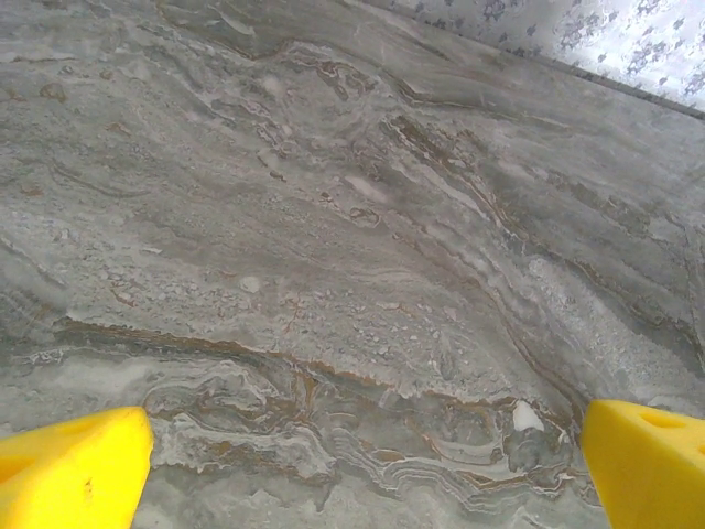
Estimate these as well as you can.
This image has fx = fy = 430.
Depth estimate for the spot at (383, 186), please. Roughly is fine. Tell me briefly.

The spot at (383, 186) lies at roughly 31 cm from the camera.

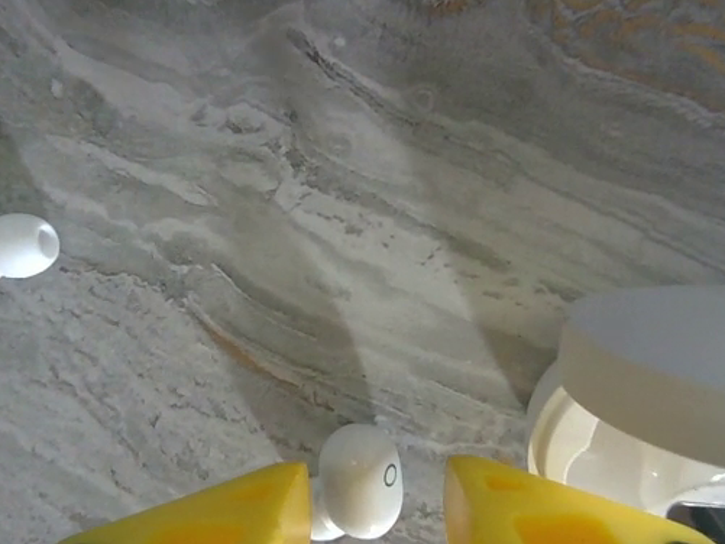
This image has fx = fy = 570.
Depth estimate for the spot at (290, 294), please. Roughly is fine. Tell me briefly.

The spot at (290, 294) lies at roughly 11 cm from the camera.

